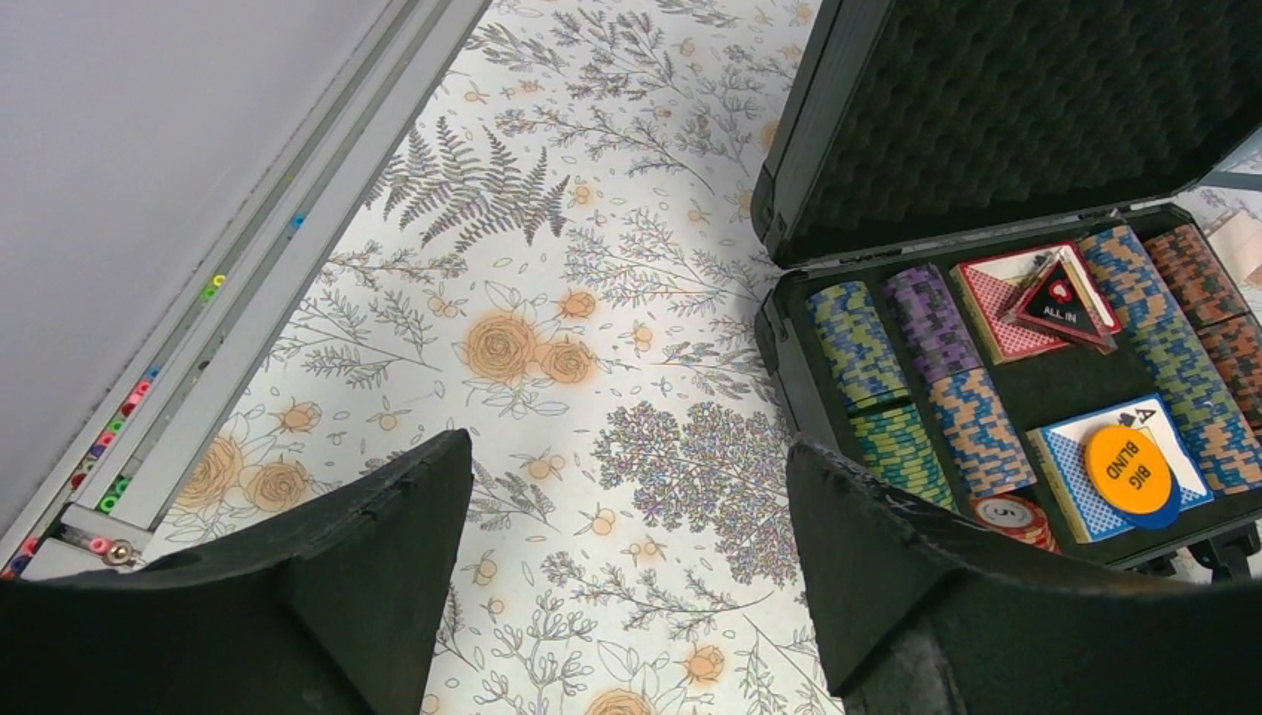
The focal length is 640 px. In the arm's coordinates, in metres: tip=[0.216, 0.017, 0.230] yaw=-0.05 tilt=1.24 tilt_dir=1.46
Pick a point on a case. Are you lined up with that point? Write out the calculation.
Case: at (996, 125)
Where the gripper would land if lowered vertically: (564, 540)
Gap right in the image ≈ 0.223 m
Gap up in the image ≈ 0.213 m
Image right, in the arm's axes = (cos(yaw), sin(yaw)) = (cos(-0.05), sin(-0.05)) = (0.999, -0.050)
Image up, in the arm's axes = (-sin(yaw), cos(yaw)) = (0.050, 0.999)
Move = gap right · image right + gap up · image up = 0.223 · (0.999, -0.050) + 0.213 · (0.050, 0.999) = (0.233, 0.202) m
Target = tip + move = (0.216, 0.017) + (0.233, 0.202) = (0.449, 0.219) m
Length of the move = √(0.233² + 0.202²) = 0.308 m
Lined up (within 0.02 m)? 0.308 ≥ 0.02, so no
